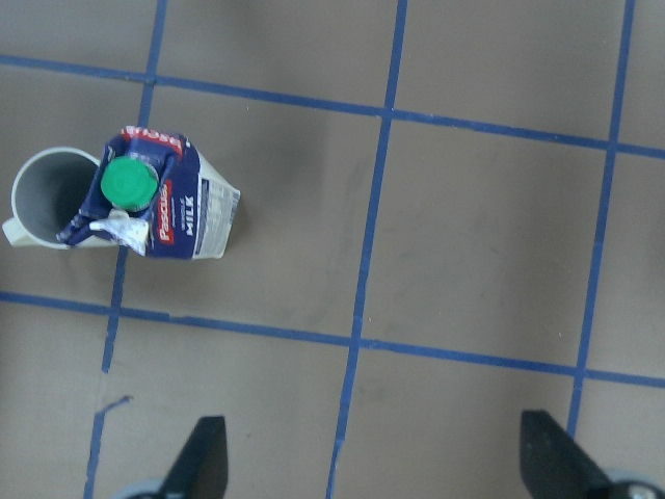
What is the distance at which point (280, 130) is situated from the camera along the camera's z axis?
0.49 metres

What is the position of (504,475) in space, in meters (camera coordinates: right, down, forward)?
(0.175, 0.234, 0.498)

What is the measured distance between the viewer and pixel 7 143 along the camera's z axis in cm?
48.0

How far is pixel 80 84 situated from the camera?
480 mm

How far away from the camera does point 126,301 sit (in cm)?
48.5

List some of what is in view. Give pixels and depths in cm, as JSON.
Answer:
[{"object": "cup", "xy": [48, 197], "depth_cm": 42.3}, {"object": "milk", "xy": [167, 203], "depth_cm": 32.0}]

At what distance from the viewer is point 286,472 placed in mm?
493

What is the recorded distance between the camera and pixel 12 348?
1.585 ft

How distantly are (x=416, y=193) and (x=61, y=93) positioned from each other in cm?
36.9

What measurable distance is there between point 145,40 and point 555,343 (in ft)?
1.69

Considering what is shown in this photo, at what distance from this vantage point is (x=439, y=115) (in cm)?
49.1

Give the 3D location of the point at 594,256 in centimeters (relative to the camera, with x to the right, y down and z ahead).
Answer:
(26.8, 0.7, 49.8)

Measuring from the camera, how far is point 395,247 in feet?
1.61

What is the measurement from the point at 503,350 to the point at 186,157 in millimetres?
363

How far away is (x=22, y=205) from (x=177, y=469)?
363 millimetres
